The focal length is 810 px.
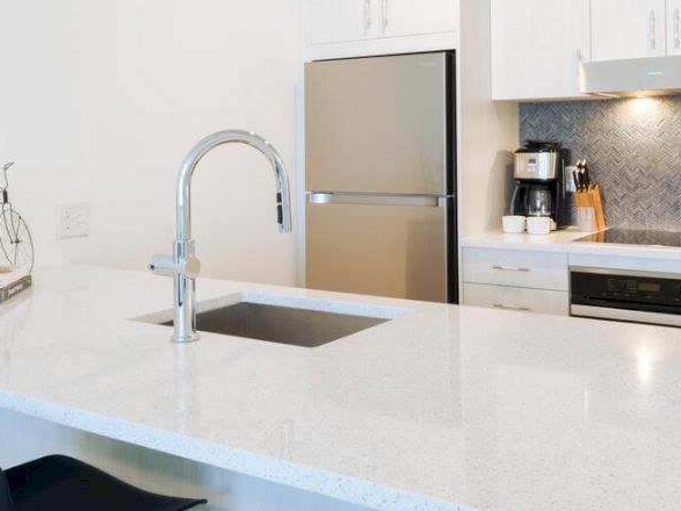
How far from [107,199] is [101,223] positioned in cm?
9

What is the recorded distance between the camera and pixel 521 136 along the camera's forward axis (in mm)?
3854

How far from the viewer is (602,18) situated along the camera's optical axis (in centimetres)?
317

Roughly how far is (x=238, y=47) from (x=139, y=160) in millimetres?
720

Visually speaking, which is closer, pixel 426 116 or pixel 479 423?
pixel 479 423

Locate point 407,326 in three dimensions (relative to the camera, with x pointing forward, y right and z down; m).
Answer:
(1.78, 0.15, 0.15)

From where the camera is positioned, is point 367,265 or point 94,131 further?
point 367,265

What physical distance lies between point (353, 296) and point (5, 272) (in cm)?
94

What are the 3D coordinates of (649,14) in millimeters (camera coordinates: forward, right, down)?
(3059, 1222, -949)

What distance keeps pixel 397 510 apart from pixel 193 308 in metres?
0.83

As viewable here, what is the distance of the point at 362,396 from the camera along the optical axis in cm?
131

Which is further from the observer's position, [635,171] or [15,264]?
[635,171]

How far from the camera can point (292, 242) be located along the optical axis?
381cm

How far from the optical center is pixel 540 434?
1119 mm

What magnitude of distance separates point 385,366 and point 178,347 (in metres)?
0.43

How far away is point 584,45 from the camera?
3.24m

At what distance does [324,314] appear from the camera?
2109 mm

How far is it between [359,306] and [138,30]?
156 centimetres

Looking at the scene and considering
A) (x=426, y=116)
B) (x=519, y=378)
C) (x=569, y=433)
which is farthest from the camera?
(x=426, y=116)

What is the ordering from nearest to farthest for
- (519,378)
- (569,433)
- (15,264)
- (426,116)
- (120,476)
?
(569,433) → (519,378) → (120,476) → (15,264) → (426,116)

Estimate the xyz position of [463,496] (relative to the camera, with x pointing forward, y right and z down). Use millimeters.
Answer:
(943, 139, 266)

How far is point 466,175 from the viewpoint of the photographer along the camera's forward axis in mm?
3316

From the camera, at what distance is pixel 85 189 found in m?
2.84
